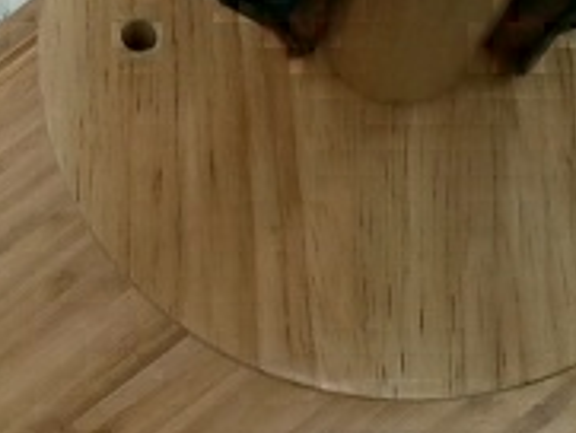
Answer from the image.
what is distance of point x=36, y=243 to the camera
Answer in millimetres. 388 millimetres
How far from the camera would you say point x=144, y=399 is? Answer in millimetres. 367 millimetres
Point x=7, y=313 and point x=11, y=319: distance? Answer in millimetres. 3 millimetres
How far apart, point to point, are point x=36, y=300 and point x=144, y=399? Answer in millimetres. 60 millimetres
